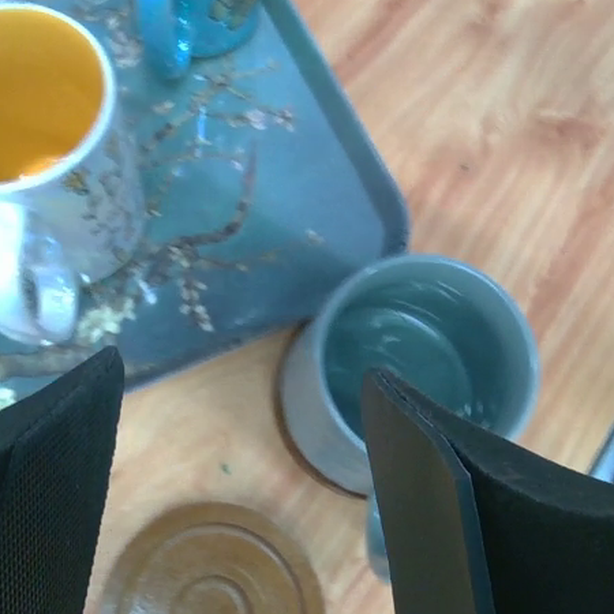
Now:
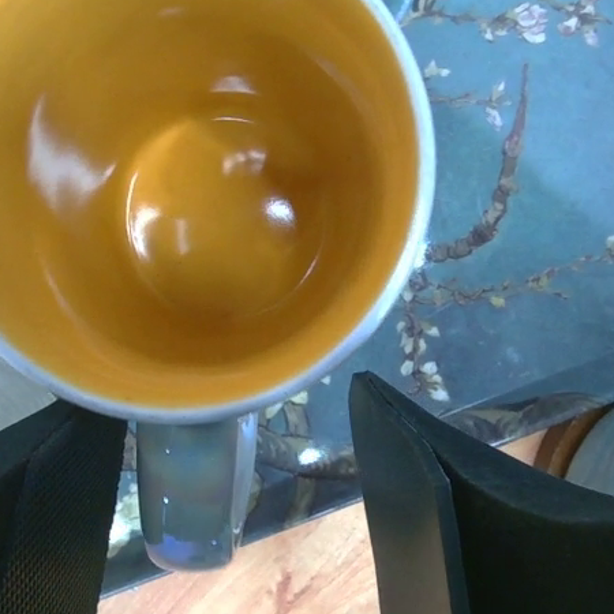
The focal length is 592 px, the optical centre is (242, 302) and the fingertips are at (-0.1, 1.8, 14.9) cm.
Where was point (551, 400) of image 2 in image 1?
[272, 321]
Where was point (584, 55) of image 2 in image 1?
[287, 136]
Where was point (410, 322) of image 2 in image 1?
[187, 281]
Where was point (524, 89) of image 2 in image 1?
[254, 152]
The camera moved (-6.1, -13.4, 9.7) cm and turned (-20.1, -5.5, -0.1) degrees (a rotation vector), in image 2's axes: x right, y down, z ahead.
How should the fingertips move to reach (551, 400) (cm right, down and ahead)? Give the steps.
Match in image 1: (272, 321)
Lens distortion: small
With the camera's turn undone = (272, 321) rotated by (20.1, 5.5, 0.1) degrees = (333, 106)
Shift in y = 106 - 400 = -294 px
Pixels from centre = 106 - 302 = -196 px
Depth = (focal length × move down - pixels from centre × move ahead) / shift = (592 × (-13.4) - (-196) × 9.7) / (-294) = (-7932.8 - (-1901.2)) / (-294) = -6031.6 / (-294) = 20.5 cm
Right of the camera = (x - centre x) × depth / focal length = (551 - 242) × 20.5 / 592 = 10.7 cm
Down from the camera = (y - centre y) × depth / focal length = (400 - 302) × 20.5 / 592 = 3.4 cm
Offset = (right, down, depth) - fingertips = (10.7, 3.4, 20.5) - (-0.1, 1.8, 14.9) = (10.8, 1.6, 5.6) cm
Would the fingertips close on that exact spot? no
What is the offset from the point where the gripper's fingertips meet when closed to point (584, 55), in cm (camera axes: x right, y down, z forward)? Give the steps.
Match in image 1: (287, 136)
Lens distortion: small
With the camera's turn undone = (287, 136) rotated by (20.1, 5.5, 0.1) degrees = (360, -129)
Shift in x = 360 - 584 = -224 px
Pixels from centre = 360 - 242 = 118 px
Depth = (focal length × move right - pixels from centre × move ahead) / shift = (592 × (-6.1) - 118 × 9.7) / (-224) = (-3611.2 - 1144.6) / (-224) = -4755.8 / (-224) = 21.2 cm
Right of the camera ≈ 12.4 cm
Down from the camera ≈ -9.0 cm
Offset = (right, down, depth) - fingertips = (12.4, -9.0, 21.2) - (-0.1, 1.8, 14.9) = (12.5, -10.8, 6.3) cm
Would the fingertips close on that exact spot? no
